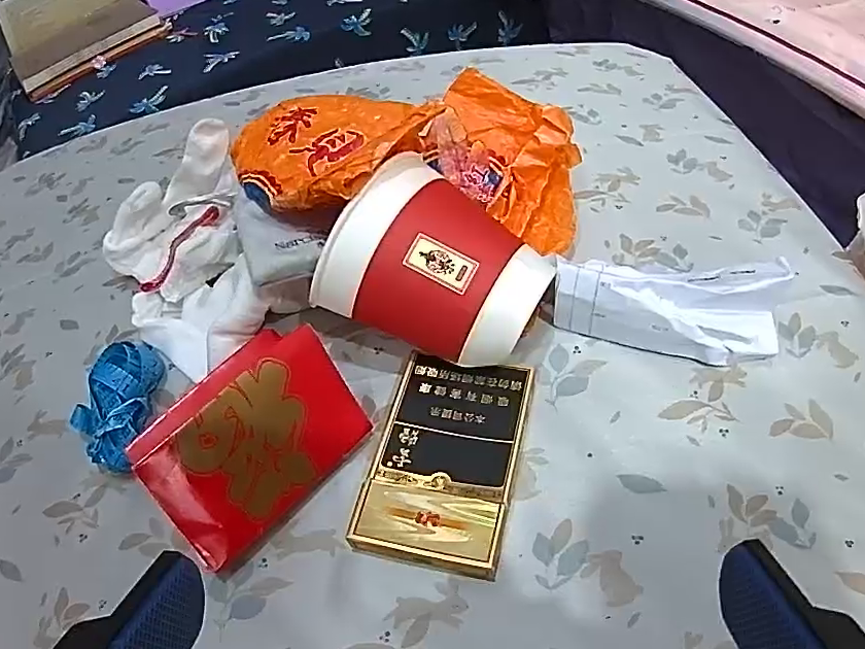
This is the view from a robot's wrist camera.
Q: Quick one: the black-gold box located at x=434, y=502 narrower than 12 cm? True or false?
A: true
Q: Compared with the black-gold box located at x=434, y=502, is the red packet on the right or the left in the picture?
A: left
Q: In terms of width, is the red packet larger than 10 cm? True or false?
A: false
